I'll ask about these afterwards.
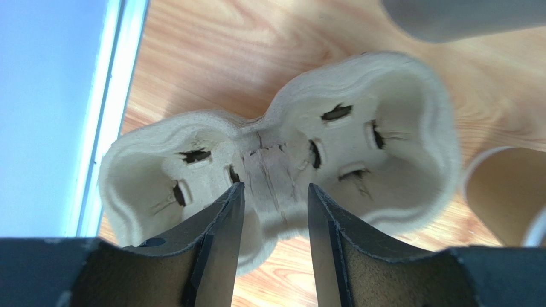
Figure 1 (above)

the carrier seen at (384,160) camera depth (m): 0.178
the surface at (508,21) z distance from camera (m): 0.128
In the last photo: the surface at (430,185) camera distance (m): 0.156
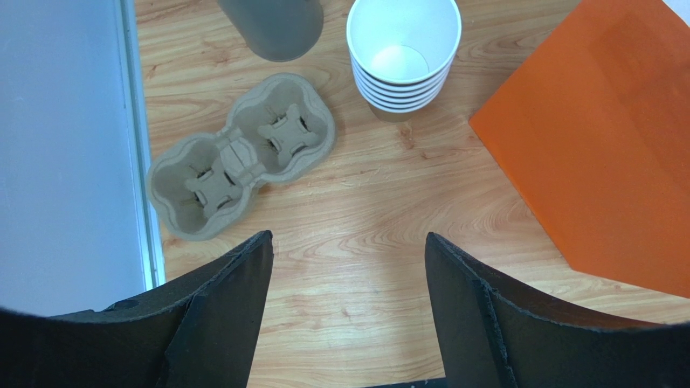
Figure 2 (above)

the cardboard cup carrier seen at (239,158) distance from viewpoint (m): 0.369
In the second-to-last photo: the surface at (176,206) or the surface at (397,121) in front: surface at (397,121)
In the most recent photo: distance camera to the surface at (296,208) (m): 0.427
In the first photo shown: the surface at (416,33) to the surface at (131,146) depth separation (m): 0.026
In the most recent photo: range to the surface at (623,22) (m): 0.168
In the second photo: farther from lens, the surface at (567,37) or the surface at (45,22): surface at (45,22)
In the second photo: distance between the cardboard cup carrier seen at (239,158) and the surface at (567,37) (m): 0.300
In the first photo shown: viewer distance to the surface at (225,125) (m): 0.161
